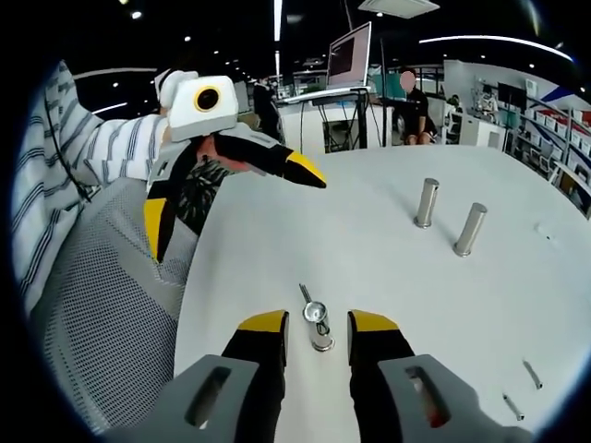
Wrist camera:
Prompt: depth from camera for the point at column 240, row 214
A: 12.2 inches
B: 87.2 inches
C: 45.2 inches
D: 23.4 inches
Response: A

Prompt: Okay, how far behind the point at column 185, row 150 does the point at column 364, row 73 sit?
A: 10.8 inches
B: 6.8 inches
Response: A

Prompt: Report the depth value at the point at column 300, row 389.
A: 2.3 inches
B: 4.2 inches
Response: B

Prompt: What's the spatial distance between the point at column 364, row 269 and the point at column 229, row 198?
A: 4.3 inches
B: 11.3 inches
C: 7.0 inches
Response: B

Prompt: Determine the distance from the point at column 364, row 73 to the point at column 311, row 149.
A: 13.4 inches
B: 21.8 inches
C: 35.4 inches
D: 57.4 inches
Response: D

